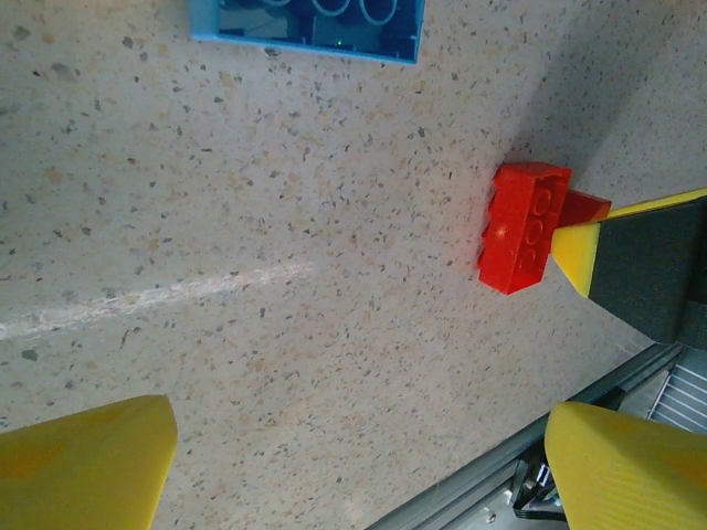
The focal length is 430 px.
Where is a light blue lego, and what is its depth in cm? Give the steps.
Position in the image: (309, 24)
Edges: (191, 32), (420, 32)
Apparent size = 420 - 191 = 229 px
True size: about 6.6 cm
Distance from the camera = focal length * true size / apparent size = 430 * 6.6 / 229 = 12.4 cm
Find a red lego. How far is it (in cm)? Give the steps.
Position in the image: (526, 228)
Edges: (503, 293), (536, 162)
Apparent size = sqrt((536 - 503)^2 + (293 - 162)^2) = 135 px
True size: about 6.9 cm
Distance from the camera = focal length * true size / apparent size = 430 * 6.9 / 135 = 22.0 cm
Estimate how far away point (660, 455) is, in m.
0.067
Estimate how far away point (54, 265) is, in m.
0.118
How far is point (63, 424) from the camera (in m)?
0.075
